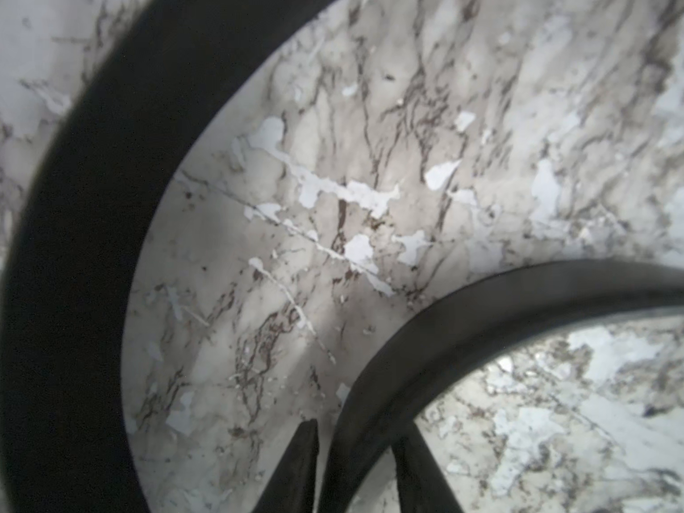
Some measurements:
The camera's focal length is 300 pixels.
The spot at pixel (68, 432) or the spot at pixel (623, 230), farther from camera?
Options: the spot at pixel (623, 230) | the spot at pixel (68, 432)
the spot at pixel (68, 432)
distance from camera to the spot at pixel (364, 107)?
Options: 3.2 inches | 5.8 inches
3.2 inches
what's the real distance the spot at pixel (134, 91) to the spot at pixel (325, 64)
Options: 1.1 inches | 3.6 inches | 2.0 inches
2.0 inches
